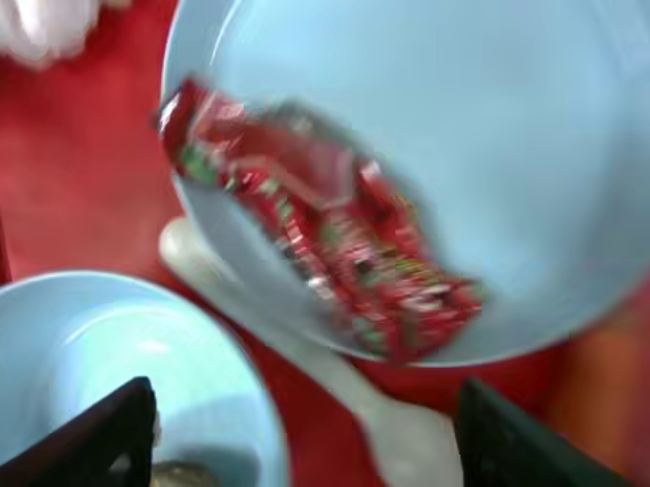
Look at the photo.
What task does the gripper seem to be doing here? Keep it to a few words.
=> Sorting or clearing items on dishes
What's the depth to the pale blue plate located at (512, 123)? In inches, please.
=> 7.2 inches
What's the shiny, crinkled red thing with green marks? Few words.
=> A crumpled wrapper or packet
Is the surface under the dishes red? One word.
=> Yes
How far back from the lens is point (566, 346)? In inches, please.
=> 7.1 inches
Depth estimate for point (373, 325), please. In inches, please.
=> 6.4 inches
